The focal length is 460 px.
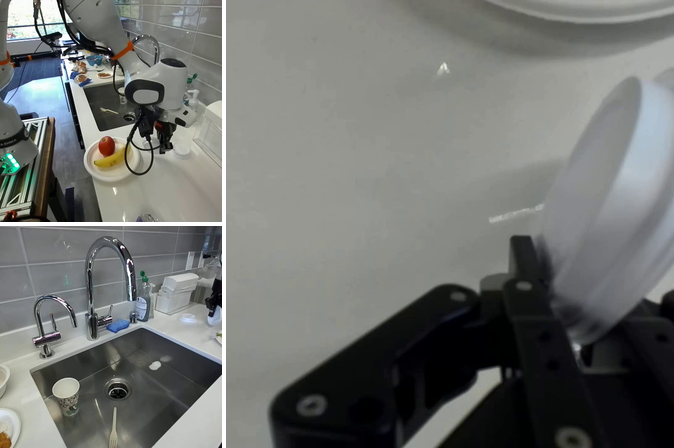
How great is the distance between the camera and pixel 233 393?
25.9cm

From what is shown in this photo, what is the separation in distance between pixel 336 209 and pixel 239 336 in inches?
3.64

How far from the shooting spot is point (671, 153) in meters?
0.109

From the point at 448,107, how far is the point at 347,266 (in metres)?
0.092

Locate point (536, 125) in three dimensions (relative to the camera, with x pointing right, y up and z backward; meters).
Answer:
(0.038, 0.043, -0.198)

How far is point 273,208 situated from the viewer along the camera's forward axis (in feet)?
0.710

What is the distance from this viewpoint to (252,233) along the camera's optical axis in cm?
22.1

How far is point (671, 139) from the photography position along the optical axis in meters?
0.110

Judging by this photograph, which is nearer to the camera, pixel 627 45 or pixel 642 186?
pixel 642 186

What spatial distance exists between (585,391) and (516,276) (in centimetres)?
6.2

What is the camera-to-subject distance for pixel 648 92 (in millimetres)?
117

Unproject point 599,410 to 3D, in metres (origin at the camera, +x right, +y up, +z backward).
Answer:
(0.028, -0.035, -0.084)

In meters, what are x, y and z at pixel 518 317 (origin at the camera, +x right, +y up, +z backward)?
(0.016, -0.022, -0.106)

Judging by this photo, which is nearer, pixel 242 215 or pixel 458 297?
pixel 458 297

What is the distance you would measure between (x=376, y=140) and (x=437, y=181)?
1.29 inches

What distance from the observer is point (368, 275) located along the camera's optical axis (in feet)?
0.750

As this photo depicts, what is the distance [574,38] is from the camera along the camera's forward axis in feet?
0.609

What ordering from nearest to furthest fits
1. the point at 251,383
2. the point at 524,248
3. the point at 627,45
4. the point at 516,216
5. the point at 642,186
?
1. the point at 642,186
2. the point at 524,248
3. the point at 627,45
4. the point at 516,216
5. the point at 251,383

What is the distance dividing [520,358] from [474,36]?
14.1 cm

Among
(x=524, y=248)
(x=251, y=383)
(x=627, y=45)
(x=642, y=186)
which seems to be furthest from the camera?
(x=251, y=383)

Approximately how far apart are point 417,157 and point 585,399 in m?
0.147

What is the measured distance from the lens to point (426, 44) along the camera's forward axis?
18.8cm

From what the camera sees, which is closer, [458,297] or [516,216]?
[458,297]
